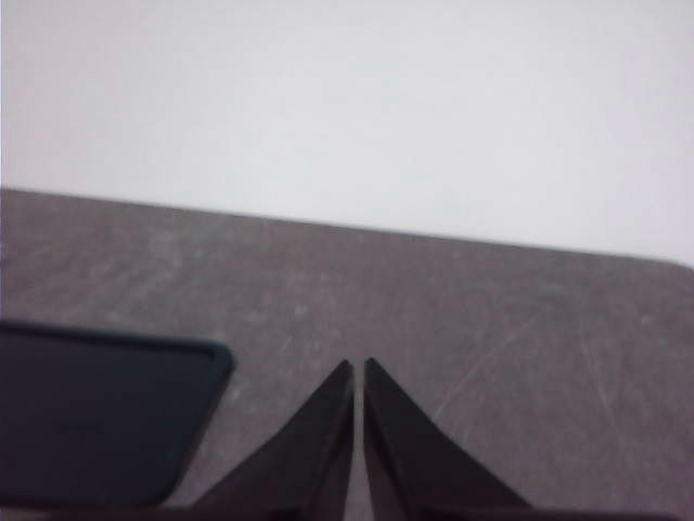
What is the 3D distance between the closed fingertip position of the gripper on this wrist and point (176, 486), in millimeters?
214

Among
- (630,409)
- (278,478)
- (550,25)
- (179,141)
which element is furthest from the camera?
(179,141)

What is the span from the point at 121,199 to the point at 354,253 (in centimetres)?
36.6

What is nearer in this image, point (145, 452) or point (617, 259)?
point (145, 452)

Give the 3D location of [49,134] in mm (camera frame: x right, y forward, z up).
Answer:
(-435, 698, 178)

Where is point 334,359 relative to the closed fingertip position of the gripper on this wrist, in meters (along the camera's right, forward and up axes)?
(-0.019, 0.291, -0.056)

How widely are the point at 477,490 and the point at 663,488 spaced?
33.0cm

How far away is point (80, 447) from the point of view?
295 mm

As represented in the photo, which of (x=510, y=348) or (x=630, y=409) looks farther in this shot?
(x=510, y=348)

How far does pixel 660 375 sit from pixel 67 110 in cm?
78.4

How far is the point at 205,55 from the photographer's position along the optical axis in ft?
2.131

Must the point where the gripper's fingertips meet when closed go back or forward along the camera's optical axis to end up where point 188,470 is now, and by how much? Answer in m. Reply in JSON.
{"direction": "forward", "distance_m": 0.170}

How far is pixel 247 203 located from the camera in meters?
0.723

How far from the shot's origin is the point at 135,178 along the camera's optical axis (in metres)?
0.717

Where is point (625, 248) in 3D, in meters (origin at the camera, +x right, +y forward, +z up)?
(0.397, 0.725, 0.016)

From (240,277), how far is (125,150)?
31.4 cm

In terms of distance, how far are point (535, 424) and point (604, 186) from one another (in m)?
0.452

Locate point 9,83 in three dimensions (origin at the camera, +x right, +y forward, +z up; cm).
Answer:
(-47.8, 67.3, 24.3)

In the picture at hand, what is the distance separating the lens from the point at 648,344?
0.497 m

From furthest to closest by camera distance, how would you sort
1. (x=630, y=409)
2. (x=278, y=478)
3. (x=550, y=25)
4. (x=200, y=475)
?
(x=550, y=25) > (x=630, y=409) > (x=200, y=475) > (x=278, y=478)

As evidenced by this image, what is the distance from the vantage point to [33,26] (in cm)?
64.4

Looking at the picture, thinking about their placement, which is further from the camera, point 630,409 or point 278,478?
point 630,409

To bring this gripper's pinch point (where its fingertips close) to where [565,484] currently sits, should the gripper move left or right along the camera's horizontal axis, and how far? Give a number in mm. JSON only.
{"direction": "right", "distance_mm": 133}

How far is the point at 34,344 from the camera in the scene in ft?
1.260

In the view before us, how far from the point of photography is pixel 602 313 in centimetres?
55.3

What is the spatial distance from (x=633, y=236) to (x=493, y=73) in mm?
316

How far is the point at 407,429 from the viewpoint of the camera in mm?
86
